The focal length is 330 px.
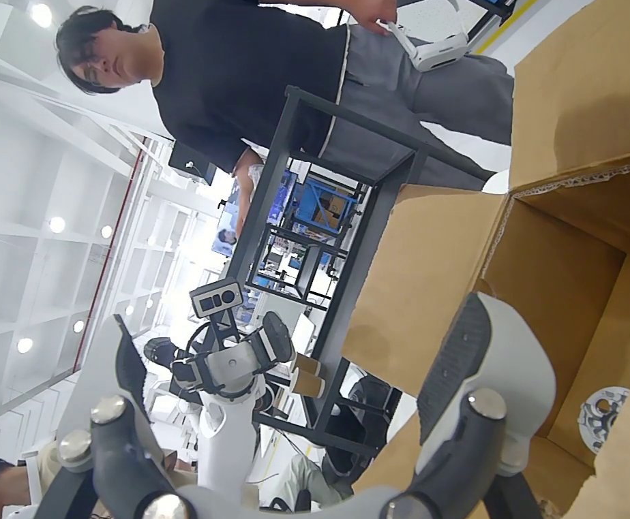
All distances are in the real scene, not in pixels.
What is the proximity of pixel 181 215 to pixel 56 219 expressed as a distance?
1.784m

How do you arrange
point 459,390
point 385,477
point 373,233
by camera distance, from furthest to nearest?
point 373,233 > point 385,477 > point 459,390

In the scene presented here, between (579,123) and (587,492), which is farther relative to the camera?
(579,123)

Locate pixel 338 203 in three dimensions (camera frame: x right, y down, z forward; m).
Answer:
(0.200, -0.511, 3.155)

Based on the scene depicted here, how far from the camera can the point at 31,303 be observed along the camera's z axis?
4036 mm

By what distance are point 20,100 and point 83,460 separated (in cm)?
488.5

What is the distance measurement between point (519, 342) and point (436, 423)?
2.8cm

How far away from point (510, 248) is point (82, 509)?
1.191 feet

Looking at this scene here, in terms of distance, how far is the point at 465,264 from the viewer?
339 mm

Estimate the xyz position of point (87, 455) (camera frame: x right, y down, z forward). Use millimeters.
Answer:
(-52, 45, 68)

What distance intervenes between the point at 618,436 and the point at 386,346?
229mm

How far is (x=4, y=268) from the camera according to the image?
366.2 centimetres

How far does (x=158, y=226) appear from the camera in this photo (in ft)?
17.725

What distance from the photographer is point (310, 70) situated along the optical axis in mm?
801

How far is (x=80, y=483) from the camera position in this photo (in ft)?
0.217

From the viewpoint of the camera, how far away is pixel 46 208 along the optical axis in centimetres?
391.1

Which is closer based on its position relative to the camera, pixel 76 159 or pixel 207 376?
pixel 207 376

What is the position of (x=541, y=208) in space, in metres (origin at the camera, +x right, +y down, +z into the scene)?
(0.216, -0.048, 0.316)

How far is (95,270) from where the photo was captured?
5.007m

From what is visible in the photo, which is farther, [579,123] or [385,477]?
[385,477]

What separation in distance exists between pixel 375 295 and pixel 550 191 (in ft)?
0.653

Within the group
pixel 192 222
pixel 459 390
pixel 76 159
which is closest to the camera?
pixel 459 390

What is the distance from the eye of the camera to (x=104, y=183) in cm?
464.6
